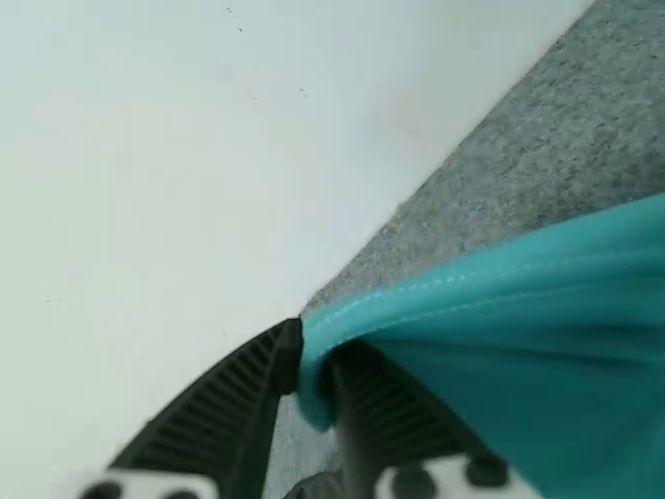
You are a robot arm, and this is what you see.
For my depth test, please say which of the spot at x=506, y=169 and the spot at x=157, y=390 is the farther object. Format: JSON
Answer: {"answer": "spot at x=157, y=390"}
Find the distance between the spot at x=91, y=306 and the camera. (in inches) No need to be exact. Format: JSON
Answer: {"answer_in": 14}
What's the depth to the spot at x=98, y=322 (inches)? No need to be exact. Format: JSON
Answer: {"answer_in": 15}
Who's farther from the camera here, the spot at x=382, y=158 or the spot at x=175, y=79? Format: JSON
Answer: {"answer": "spot at x=382, y=158"}
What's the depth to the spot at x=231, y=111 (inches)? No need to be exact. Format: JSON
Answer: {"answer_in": 12}
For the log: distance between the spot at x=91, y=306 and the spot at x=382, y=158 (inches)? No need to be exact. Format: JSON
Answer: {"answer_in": 10}
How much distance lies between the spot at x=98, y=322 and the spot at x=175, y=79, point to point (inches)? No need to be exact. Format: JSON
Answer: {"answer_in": 8}
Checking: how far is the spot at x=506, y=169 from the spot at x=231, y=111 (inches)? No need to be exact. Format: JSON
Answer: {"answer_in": 8}
